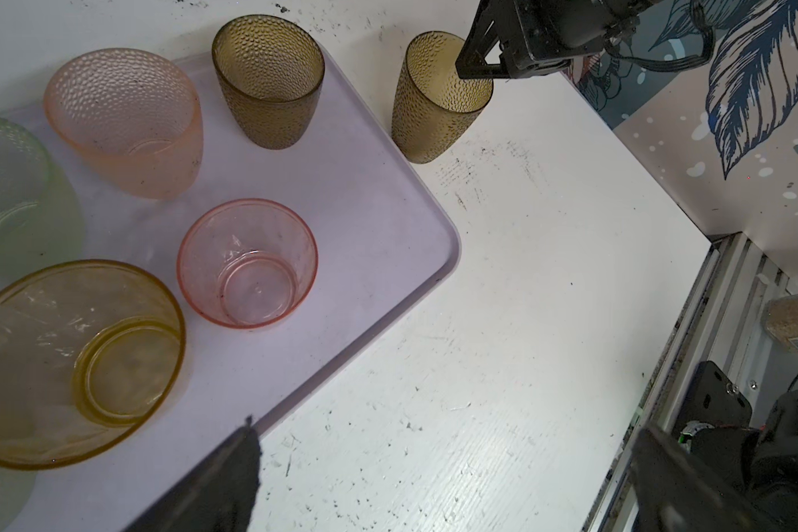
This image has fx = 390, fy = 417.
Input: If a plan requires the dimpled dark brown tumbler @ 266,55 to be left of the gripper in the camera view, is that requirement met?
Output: yes
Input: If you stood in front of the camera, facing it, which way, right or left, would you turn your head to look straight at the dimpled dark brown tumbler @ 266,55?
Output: right
